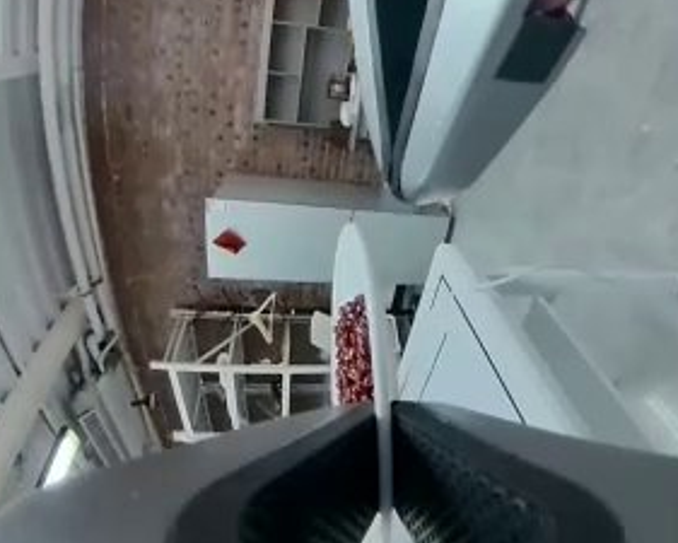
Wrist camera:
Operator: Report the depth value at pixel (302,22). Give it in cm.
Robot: 193.5 centimeters
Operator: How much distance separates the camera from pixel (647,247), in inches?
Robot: 39.5 inches
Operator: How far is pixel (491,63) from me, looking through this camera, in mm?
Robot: 69 millimeters
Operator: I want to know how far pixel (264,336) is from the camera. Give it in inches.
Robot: 116.6 inches
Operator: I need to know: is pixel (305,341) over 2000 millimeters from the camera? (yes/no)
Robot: yes
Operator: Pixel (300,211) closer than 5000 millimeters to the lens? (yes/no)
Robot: yes
